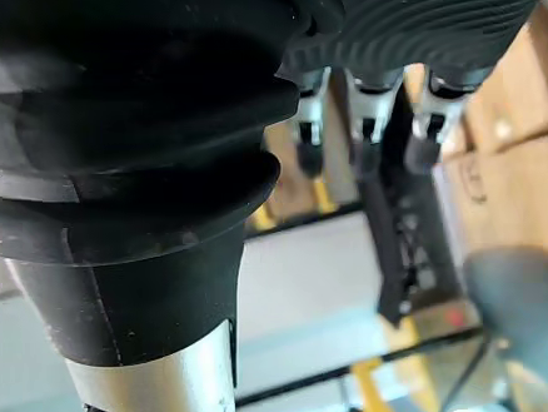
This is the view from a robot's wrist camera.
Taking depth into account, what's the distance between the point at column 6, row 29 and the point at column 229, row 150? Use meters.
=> ~0.031 m.
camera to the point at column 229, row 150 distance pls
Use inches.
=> ~2.5 in.
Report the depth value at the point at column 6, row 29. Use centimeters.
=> ~4.4 cm.
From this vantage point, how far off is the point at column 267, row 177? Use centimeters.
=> ~6.9 cm.
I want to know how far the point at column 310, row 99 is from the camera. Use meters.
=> ~0.148 m.
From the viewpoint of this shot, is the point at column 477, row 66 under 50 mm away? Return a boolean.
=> False
